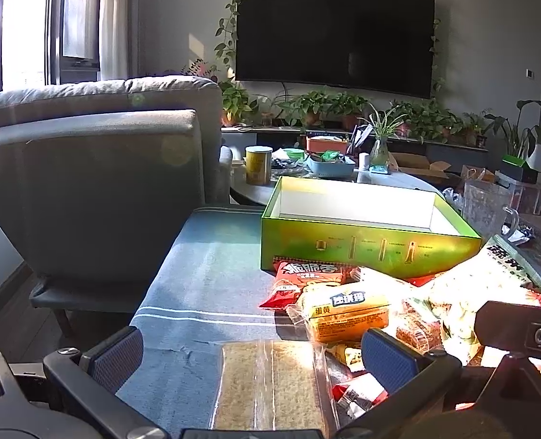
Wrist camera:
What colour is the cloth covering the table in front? Blue
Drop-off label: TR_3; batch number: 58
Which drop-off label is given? TR_3
camera to the orange packet near x=346, y=315 distance pls
Round it. 25 cm
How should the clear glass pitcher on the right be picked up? Gently, by its handle
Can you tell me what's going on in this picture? A gripper reaches over a living-room table holding packaged snacks and an empty open box, with a sofa, potted plants and a large TV behind.
How far does the camera sit from the grey armchair near x=96, y=185? Round it. 59 cm
